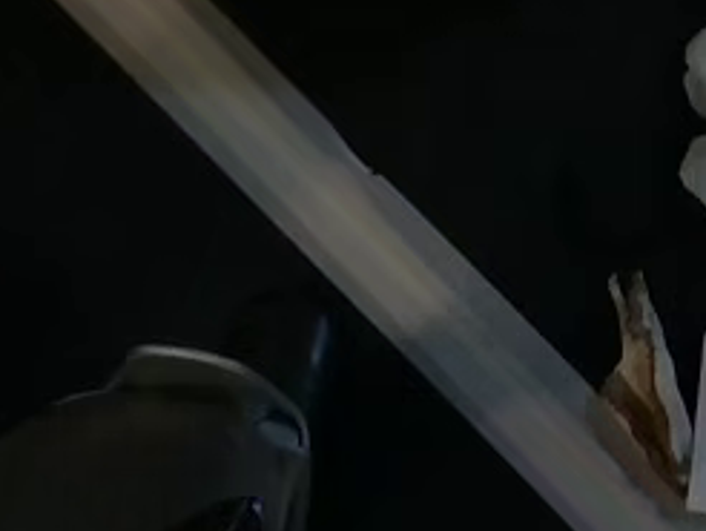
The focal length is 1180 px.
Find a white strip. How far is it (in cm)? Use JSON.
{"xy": [360, 231], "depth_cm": 65.4}
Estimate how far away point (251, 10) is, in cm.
63.6
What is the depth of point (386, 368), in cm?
66.2
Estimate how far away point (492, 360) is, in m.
0.664
